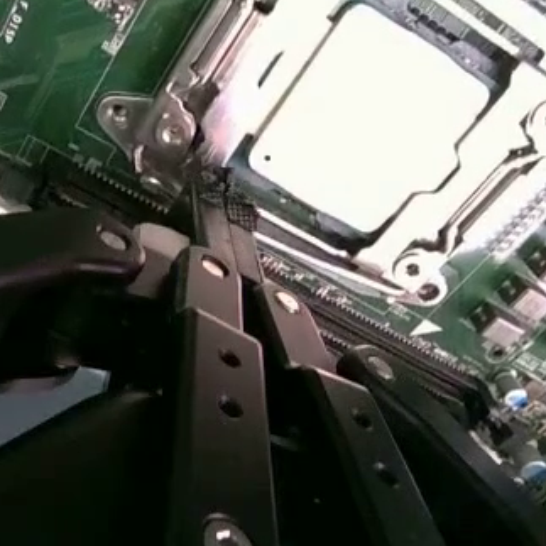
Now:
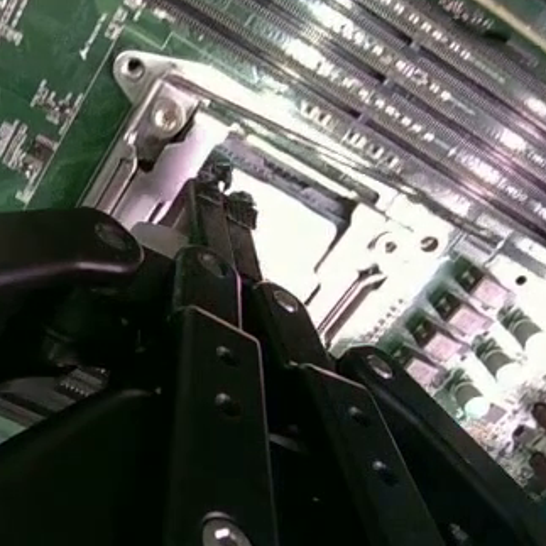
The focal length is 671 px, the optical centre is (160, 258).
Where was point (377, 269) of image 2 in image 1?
[532, 148]
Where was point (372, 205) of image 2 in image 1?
[536, 64]
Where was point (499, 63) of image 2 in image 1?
out of view
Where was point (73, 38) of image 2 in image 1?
out of view
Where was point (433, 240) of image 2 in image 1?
out of view
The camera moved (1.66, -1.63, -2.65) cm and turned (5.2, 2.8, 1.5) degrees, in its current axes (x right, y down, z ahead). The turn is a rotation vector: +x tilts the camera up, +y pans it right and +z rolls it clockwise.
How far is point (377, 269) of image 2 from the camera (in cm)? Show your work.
In image 1: (532, 148)
Lens distortion: small
With the camera's turn undone = (532, 148) rotated by (-5.2, -2.8, -1.5) degrees = (484, 203)
Disparity in x = 484 - 377 = 107 px
Pixels from centre = 484 - 160 = 324 px
Depth = (focal length * move right - pixels from centre * move ahead) / disparity = (671 * 1.66 - 324 * (-2.65)) / 107 = (1113.86 - (-858.6)) / 107 = 1972.46 / 107 = 18.4 cm
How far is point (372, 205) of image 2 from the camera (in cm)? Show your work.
In image 1: (536, 64)
Lens distortion: small
With the camera's turn undone = (536, 64) rotated by (-5.2, -2.8, -1.5) degrees = (482, 124)
Disparity in x = 482 - 372 = 110 px
Pixels from centre = 482 - 160 = 322 px
Depth = (focal length * move right - pixels from centre * move ahead) / disparity = (671 * 1.66 - 322 * (-2.65)) / 110 = (1113.86 - (-853.3)) / 110 = 1967.16 / 110 = 17.9 cm
